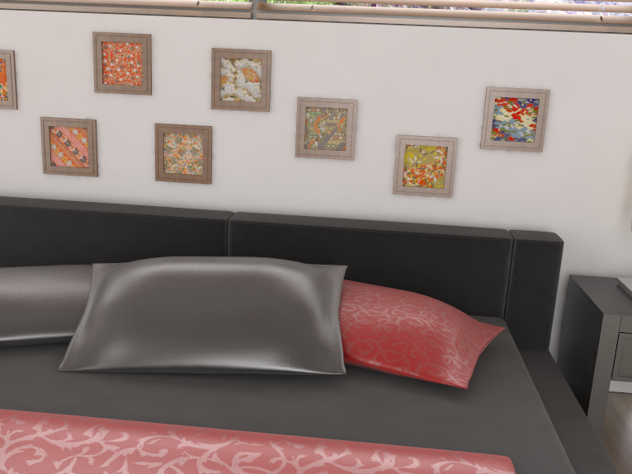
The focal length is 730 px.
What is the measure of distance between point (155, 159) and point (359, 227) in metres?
0.76

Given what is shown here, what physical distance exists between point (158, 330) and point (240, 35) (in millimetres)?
1107

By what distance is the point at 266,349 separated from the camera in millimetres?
1791

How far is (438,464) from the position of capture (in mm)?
1372

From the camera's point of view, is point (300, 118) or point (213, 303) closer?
point (213, 303)

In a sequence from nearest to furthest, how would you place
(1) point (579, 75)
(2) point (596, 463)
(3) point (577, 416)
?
(2) point (596, 463), (3) point (577, 416), (1) point (579, 75)

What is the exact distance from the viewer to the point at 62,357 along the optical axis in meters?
1.88

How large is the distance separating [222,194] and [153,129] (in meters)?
0.33

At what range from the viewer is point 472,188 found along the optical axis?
8.15 feet

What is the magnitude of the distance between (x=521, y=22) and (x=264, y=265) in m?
1.38

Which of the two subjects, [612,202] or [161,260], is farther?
[612,202]

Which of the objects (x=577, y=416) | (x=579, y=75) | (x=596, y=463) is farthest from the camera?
(x=579, y=75)

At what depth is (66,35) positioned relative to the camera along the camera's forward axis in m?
2.49

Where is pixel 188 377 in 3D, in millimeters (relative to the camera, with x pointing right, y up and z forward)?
(-316, -349, 1794)

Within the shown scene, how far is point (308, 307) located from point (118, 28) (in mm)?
1240

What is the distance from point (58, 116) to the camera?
8.38ft

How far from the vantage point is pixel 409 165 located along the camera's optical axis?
8.14 feet

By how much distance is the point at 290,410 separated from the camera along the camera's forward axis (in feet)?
5.43

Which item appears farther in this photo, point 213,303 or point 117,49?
point 117,49

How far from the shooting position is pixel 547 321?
237cm

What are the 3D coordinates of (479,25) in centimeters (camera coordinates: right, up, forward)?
(57, 74, 261)

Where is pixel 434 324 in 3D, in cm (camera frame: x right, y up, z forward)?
(31, -23, 191)

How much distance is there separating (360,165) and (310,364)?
0.92m
